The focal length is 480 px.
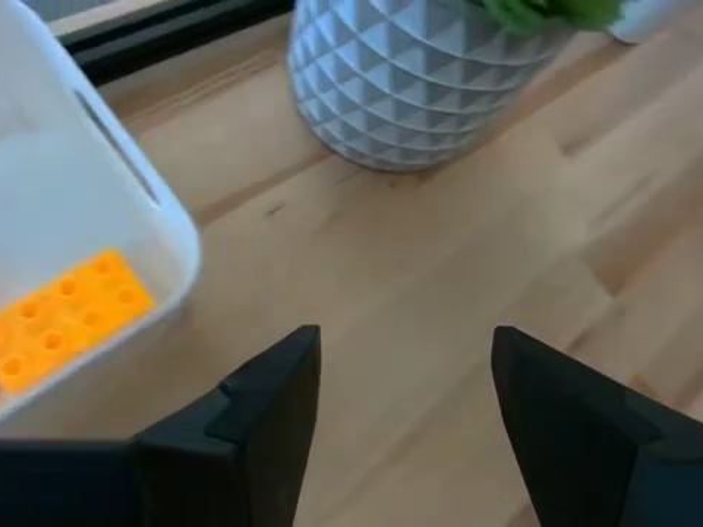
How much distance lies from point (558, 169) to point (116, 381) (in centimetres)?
29.9

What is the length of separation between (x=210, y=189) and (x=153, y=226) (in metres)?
0.038

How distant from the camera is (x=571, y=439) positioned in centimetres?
7.1

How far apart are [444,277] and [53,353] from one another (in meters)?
0.197

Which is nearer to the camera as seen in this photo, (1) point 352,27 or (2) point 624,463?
(2) point 624,463

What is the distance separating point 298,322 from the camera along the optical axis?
9.83 inches

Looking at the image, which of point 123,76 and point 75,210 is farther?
point 123,76

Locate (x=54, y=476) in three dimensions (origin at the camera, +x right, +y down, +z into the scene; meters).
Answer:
(-0.022, 0.016, 0.036)

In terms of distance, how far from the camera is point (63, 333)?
200 millimetres

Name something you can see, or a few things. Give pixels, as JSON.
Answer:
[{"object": "white tray", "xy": [119, 161]}]

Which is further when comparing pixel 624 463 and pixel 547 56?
pixel 547 56

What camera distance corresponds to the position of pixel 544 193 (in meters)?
0.316

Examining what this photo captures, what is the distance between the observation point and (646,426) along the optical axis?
61 mm

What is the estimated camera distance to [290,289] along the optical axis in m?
0.254

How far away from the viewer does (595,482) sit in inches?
2.58

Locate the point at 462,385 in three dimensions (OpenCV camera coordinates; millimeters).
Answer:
(62, 69, 263)

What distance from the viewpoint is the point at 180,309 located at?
0.237 metres

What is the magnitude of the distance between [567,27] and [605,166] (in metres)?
0.188
